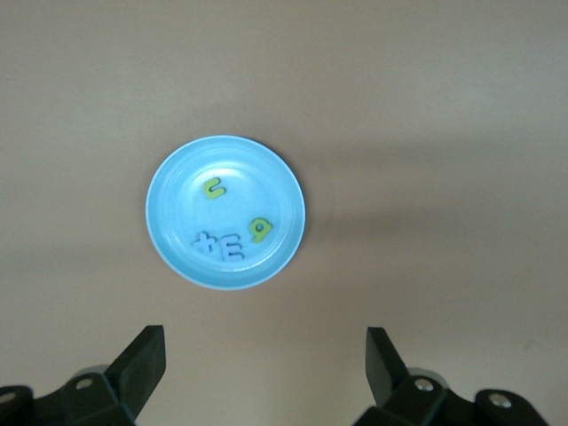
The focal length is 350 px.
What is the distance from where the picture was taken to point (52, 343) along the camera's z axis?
19.60 inches

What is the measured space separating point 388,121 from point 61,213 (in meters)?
0.443

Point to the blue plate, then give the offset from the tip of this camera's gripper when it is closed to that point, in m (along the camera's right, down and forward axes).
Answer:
(177, 204), offset (-0.131, -0.078, 0.283)

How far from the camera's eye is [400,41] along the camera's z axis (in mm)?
414

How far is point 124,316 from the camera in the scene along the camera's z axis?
19.29 inches

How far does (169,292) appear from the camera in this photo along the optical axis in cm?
48.3

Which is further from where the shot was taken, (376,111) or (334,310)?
(334,310)

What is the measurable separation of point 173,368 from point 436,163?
0.477 meters

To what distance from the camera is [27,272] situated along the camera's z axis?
1.540 feet

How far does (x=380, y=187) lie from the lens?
1.494 ft

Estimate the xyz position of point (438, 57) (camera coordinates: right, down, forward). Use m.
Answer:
(0.187, -0.196, 0.419)

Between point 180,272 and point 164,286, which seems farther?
point 164,286

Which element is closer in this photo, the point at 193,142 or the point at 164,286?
the point at 193,142

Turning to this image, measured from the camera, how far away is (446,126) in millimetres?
439

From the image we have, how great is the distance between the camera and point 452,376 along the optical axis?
53.1 cm

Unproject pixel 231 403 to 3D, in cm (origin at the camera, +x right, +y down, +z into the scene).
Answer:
(-8.7, 29.0, 53.2)

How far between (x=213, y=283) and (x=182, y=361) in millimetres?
150

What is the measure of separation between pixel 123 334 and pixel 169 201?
0.216m
